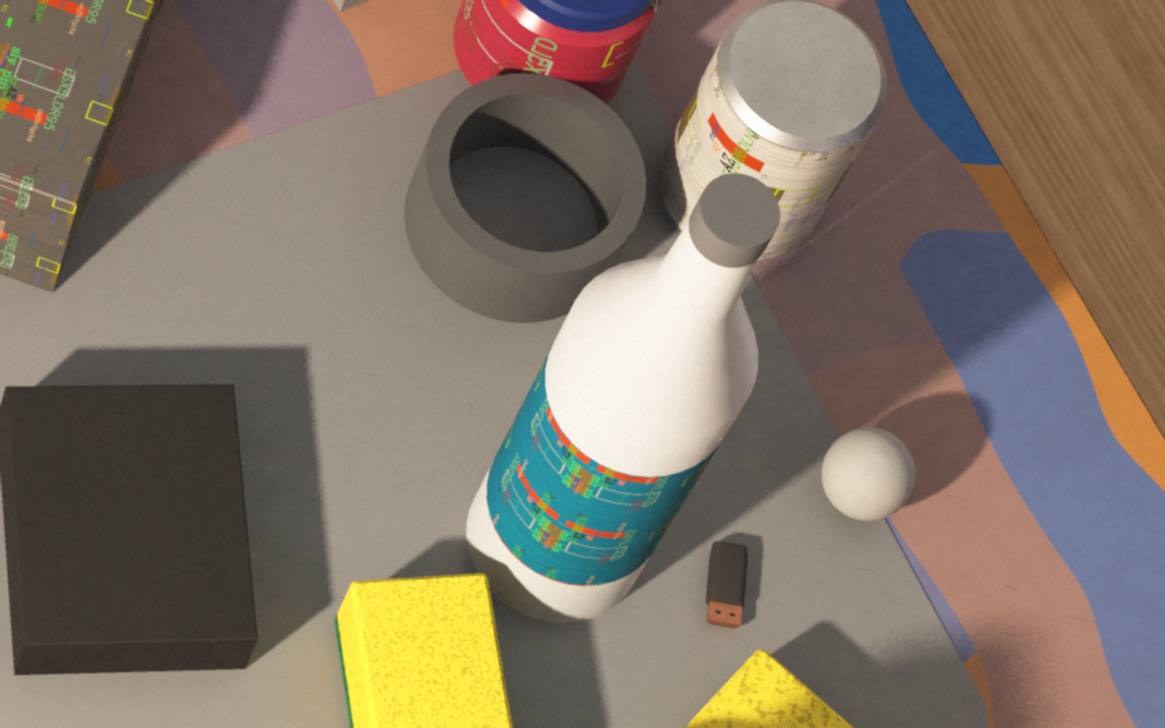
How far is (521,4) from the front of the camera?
186.4cm

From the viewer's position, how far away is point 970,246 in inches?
77.22

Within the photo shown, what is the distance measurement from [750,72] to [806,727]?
274 mm

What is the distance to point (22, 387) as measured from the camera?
1788 millimetres

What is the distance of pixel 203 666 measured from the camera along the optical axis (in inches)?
70.24

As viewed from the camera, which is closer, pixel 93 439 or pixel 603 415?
pixel 603 415

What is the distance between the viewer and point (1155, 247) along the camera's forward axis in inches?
112.75

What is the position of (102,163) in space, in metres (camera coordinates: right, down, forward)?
(-0.205, -0.086, 1.879)

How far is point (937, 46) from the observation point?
2.893m

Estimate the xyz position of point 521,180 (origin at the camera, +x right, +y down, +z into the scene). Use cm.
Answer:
(-2.6, -8.0, 192.2)

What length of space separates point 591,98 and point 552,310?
9.3 centimetres

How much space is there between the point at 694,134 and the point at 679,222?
0.057 metres

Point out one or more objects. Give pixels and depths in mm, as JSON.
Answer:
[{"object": "box", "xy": [126, 529], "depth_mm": 1771}]

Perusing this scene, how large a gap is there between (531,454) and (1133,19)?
1.287 meters

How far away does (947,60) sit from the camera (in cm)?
289.0

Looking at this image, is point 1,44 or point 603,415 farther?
point 1,44

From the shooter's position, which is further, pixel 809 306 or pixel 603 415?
pixel 809 306

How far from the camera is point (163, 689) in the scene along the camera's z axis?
5.845 ft
